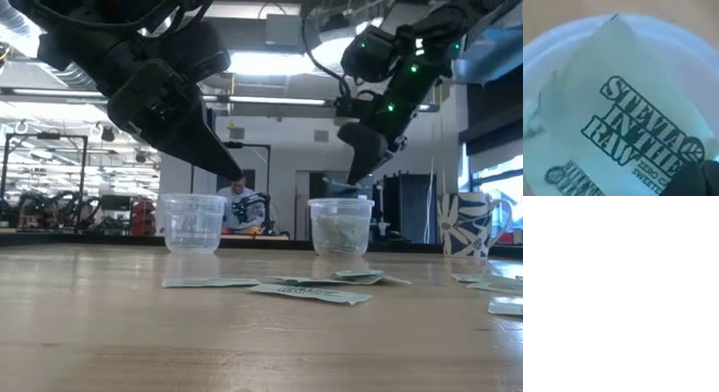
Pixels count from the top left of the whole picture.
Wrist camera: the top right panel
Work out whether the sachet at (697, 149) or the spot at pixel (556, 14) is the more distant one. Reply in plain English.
The spot at pixel (556, 14) is farther.
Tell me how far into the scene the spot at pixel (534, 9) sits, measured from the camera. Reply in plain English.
The spot at pixel (534, 9) sits about 9.5 inches away.
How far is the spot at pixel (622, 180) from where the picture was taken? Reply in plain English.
The depth is 4.6 inches.
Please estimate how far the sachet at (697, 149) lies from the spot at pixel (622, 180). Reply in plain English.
It's about 0.9 inches.
